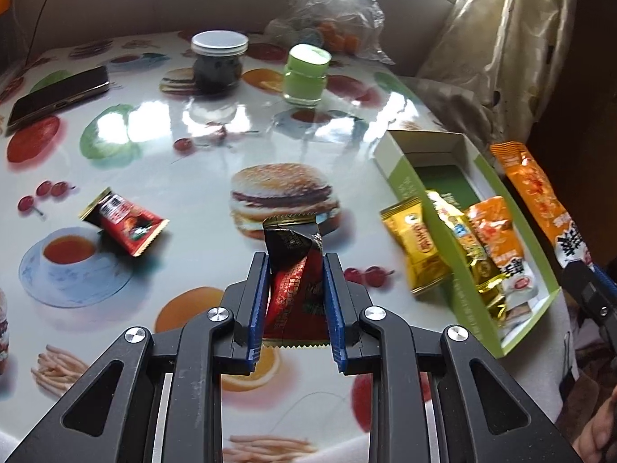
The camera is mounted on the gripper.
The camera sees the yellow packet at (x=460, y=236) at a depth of 194 millimetres.
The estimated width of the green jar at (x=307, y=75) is 51 millimetres.
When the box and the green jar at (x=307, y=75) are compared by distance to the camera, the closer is the box.
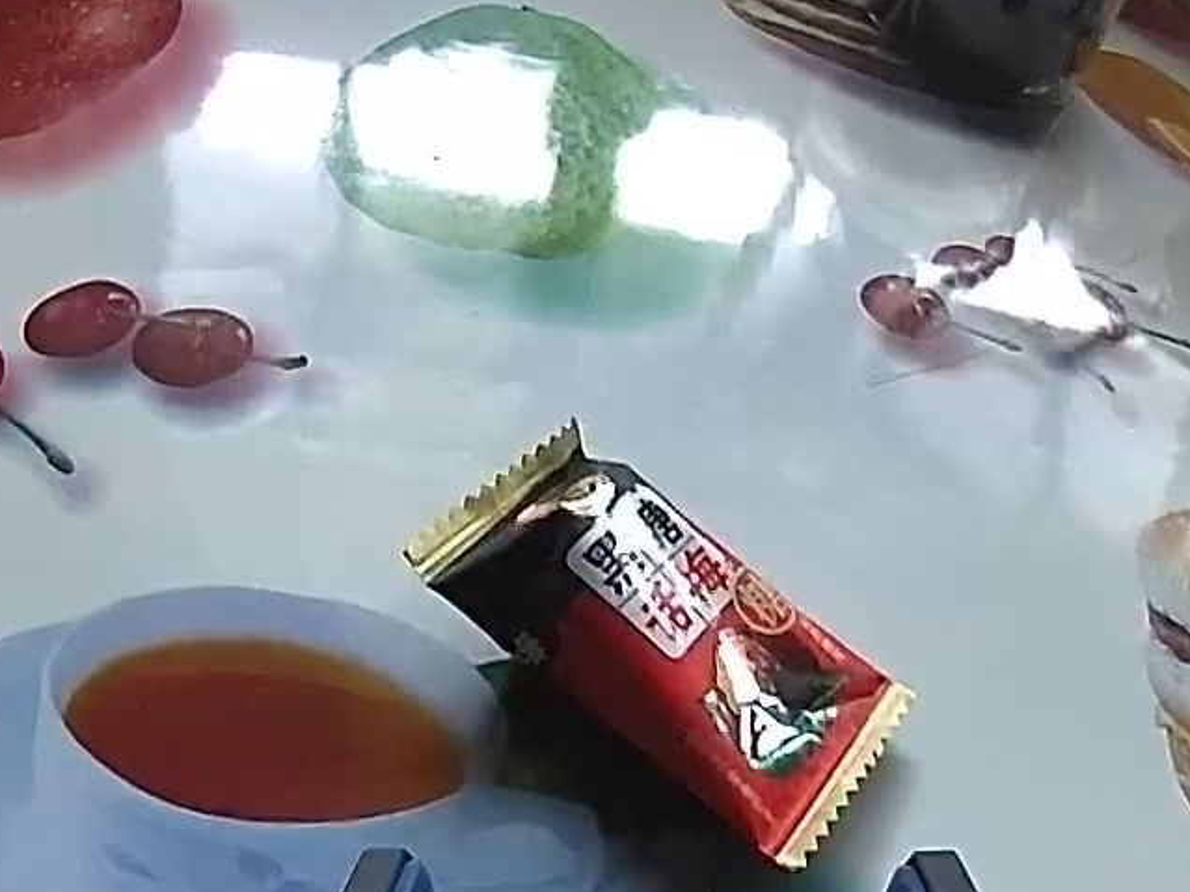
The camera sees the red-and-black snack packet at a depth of 140 millimetres.
